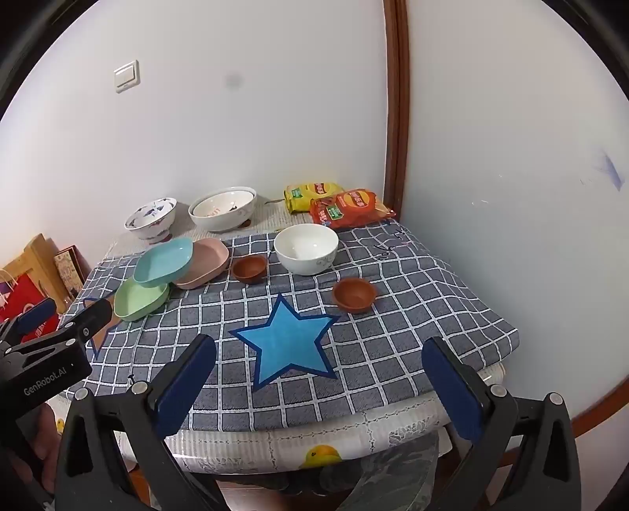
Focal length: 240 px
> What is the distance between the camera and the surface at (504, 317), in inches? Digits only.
16.1
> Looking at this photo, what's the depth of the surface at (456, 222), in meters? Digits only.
0.538
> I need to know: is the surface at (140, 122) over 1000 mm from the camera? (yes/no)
no
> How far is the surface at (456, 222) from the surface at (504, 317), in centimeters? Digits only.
26.5
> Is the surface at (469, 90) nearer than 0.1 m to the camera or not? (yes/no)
no
